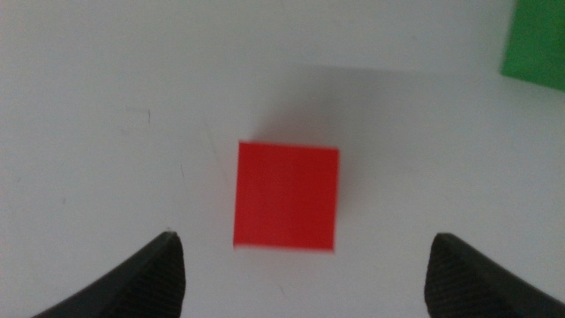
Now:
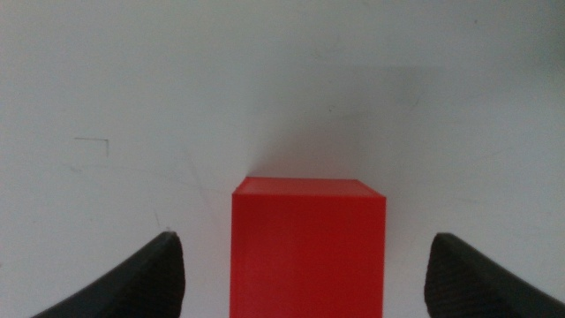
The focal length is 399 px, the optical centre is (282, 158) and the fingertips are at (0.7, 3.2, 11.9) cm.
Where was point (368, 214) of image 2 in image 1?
[327, 162]
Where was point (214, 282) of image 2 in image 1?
[222, 220]
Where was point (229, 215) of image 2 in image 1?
[234, 169]
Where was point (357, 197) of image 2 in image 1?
[320, 149]
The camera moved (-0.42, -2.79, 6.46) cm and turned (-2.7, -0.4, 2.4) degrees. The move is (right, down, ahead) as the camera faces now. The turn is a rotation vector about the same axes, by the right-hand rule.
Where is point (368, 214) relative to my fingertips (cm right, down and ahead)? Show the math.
Same point in image 1: (327, 162)
Lens distortion: small
Corrected for the turn = (327, 162) rotated by (2.7, 0.4, -2.4) degrees = (330, 141)
Parallax in y = 141 - 214 = -73 px
Pixels from centre = 141 - 158 = -17 px
Depth = (focal length * move down - pixels from centre * move ahead) / parallax = (399 * (-2.79) - (-17) * 6.46) / (-73) = (-1113.21 - (-109.82)) / (-73) = -1003.39 / (-73) = 13.7 cm
Right of the camera = (x - centre x) * depth / focal length = (368 - 282) * 13.7 / 399 = 3.0 cm
Down from the camera = (y - centre y) * depth / focal length = (214 - 158) * 13.7 / 399 = 1.9 cm
From the fingertips = (right, down, depth) - fingertips = (3.0, 1.9, 13.7) - (0.7, 3.2, 11.9) = (2.3, -1.3, 1.8) cm
Between the fingers? no
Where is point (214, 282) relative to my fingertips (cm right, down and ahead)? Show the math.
Same point in image 1: (222, 220)
Lens distortion: small
Corrected for the turn = (222, 220) rotated by (2.7, 0.4, -2.4) degrees = (227, 203)
Parallax in y = 203 - 282 = -79 px
Pixels from centre = 203 - 158 = 45 px
Depth = (focal length * move down - pixels from centre * move ahead) / parallax = (399 * (-2.79) - 45 * 6.46) / (-79) = (-1113.21 - 290.7) / (-79) = -1403.91 / (-79) = 17.8 cm
Right of the camera = (x - centre x) * depth / focal length = (214 - 282) * 17.8 / 399 = -3.0 cm
Down from the camera = (y - centre y) * depth / focal length = (282 - 158) * 17.8 / 399 = 5.5 cm
From the fingertips = (right, down, depth) - fingertips = (-3.0, 5.5, 17.8) - (0.7, 3.2, 11.9) = (-3.7, 2.3, 5.9) cm
Between the fingers? no
